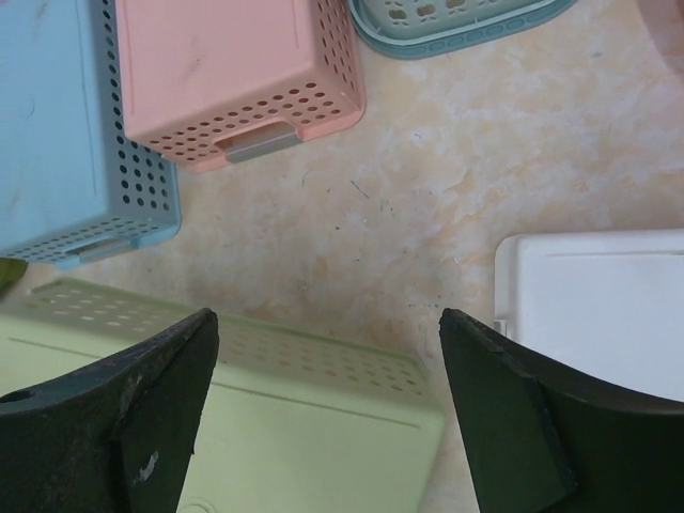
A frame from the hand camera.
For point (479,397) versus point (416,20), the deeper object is point (416,20).
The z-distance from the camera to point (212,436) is 23.3 cm.
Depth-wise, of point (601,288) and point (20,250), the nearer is point (601,288).
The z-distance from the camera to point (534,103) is 31.7 cm.
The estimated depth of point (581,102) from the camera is 30.4 cm.
